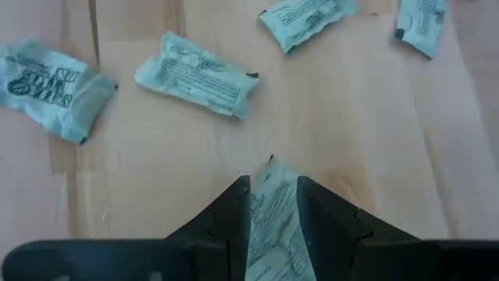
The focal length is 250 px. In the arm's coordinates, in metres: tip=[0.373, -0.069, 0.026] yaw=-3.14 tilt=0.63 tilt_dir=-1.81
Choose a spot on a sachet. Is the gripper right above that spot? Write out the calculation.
Sachet: pixel (270, 222)
Where the gripper would land: (267, 189)
Gap right in the image ≈ 0.002 m
Gap up in the image ≈ -0.015 m
Image right, in the arm's axes = (cos(yaw), sin(yaw)) = (cos(-3.14), sin(-3.14)) = (-1.000, -0.002)
Image up, in the arm's axes = (-sin(yaw), cos(yaw)) = (0.002, -1.000)
Move = gap right × image right + gap up × image up = 0.002 × (-1.000, -0.002) + (-0.015) × (0.002, -1.000) = (-0.002, 0.015) m
Target = tip + move = (0.373, -0.069) + (-0.002, 0.015) = (0.371, -0.054) m
Length of the move = √((-0.002)² + 0.015²) = 0.015 m
Lined up (within 0.02 m)? 0.015 < 0.02, so yes
